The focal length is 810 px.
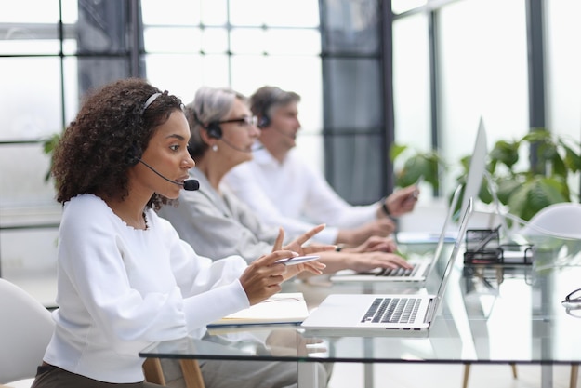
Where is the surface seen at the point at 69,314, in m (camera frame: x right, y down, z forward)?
(-0.48, 0.26, 1.76)

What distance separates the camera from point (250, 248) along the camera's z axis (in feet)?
8.80

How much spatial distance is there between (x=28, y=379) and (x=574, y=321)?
1.34 metres

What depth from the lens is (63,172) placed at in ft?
6.06

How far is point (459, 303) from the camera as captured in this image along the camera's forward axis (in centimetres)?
197

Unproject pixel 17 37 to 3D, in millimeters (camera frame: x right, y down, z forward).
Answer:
(-1709, -977, 5093)

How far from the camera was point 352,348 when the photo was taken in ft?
4.98

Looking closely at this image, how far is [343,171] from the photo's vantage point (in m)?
6.05

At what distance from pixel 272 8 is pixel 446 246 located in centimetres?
298

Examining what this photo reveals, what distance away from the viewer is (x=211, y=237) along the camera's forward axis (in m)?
2.66

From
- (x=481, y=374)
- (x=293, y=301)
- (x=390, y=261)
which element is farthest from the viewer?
(x=481, y=374)

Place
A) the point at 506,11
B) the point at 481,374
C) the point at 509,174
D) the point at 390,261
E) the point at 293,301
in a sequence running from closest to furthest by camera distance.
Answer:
the point at 293,301 → the point at 390,261 → the point at 481,374 → the point at 509,174 → the point at 506,11

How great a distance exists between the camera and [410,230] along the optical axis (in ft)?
21.9

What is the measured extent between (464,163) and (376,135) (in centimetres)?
122

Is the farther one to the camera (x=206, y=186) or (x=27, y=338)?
(x=206, y=186)

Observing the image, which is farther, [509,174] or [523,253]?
[509,174]

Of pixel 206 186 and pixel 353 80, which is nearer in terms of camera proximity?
pixel 206 186

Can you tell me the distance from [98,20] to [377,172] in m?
2.31

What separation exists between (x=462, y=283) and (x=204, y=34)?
3607 millimetres

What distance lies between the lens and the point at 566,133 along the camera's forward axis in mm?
5204

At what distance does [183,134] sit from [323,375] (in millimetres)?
770

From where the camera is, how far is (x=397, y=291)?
2.20 m

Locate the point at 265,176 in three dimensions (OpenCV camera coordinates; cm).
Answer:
(-13, -9, 414)
